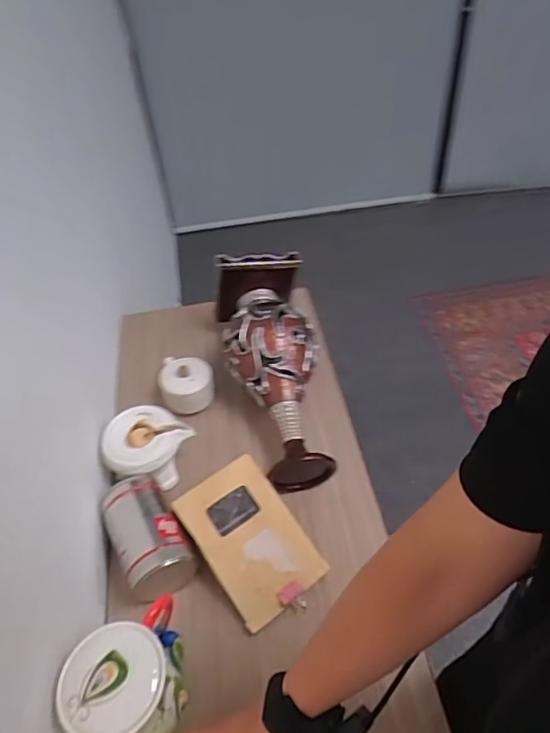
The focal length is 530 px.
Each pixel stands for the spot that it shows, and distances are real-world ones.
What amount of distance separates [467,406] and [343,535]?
0.951 metres

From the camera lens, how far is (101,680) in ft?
1.646

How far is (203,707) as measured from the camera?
24.13 inches

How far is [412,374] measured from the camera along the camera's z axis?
1.776 m

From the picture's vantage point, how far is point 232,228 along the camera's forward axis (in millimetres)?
2375

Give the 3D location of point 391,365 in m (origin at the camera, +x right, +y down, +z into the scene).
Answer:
(0.394, -0.004, 1.796)

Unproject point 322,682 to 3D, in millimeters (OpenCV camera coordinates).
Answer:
(38, 253, 426)

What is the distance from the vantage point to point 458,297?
197.3 cm

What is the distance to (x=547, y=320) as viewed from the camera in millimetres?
1807

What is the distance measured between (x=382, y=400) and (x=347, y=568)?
2.902 feet

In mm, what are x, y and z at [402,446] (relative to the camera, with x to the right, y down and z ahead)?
(390, 243, 1623)

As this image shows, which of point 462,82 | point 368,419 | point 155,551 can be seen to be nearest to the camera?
point 155,551

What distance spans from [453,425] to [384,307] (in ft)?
1.667

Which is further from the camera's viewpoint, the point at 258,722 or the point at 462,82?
the point at 462,82

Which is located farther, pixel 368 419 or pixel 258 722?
pixel 368 419

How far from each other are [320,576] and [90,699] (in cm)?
31.7

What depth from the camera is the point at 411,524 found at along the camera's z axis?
1.294 feet

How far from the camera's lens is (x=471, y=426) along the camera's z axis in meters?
1.655

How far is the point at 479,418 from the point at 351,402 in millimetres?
400

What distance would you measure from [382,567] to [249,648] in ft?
1.146

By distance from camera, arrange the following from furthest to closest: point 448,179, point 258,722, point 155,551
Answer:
point 448,179 → point 155,551 → point 258,722

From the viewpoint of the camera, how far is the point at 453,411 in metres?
1.688

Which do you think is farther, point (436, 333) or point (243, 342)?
point (436, 333)
